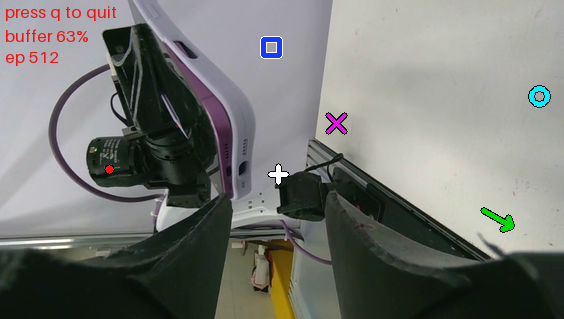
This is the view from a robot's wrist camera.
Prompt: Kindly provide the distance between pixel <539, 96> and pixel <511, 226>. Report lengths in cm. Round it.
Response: 12 cm.

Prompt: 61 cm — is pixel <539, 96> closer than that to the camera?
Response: Yes.

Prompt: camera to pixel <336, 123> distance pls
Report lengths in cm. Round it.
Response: 66 cm.

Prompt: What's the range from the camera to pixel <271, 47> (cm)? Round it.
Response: 73 cm.

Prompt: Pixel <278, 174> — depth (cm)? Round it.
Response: 86 cm.

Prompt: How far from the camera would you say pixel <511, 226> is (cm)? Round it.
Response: 26 cm.

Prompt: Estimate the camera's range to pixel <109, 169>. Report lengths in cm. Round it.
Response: 32 cm.

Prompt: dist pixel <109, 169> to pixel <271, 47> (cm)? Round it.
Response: 54 cm.

